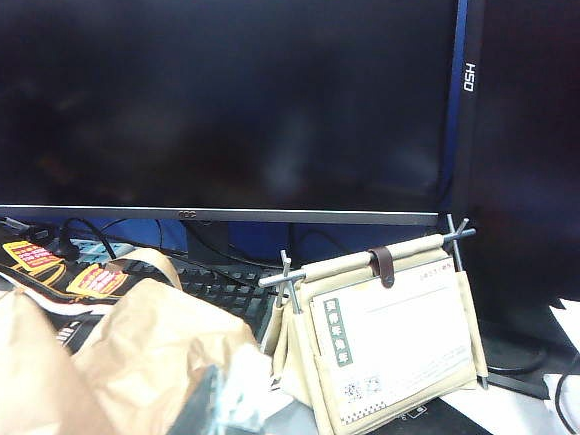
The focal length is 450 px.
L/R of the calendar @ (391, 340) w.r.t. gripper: right
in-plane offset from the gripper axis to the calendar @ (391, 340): right by 12.3 cm / down by 26.3 cm
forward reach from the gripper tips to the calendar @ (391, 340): 23.6 cm
